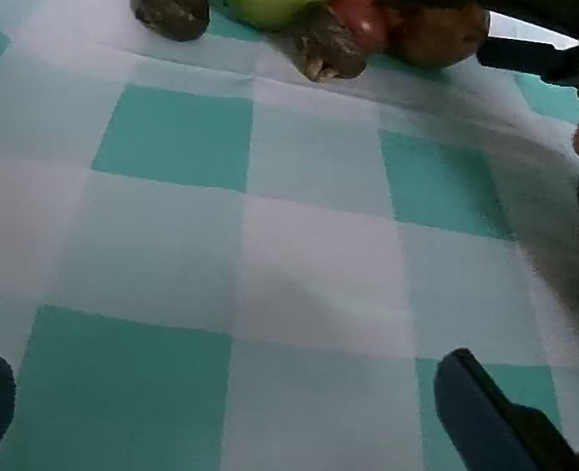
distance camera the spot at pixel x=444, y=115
9.9 inches

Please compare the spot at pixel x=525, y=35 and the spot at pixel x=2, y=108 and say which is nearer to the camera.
the spot at pixel x=2, y=108

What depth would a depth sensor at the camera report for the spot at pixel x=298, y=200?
7.3 inches

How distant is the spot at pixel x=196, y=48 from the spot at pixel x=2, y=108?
4.0 inches

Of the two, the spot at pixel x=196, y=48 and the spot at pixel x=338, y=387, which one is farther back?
the spot at pixel x=196, y=48

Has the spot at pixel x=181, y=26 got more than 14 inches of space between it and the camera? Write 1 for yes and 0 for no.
0

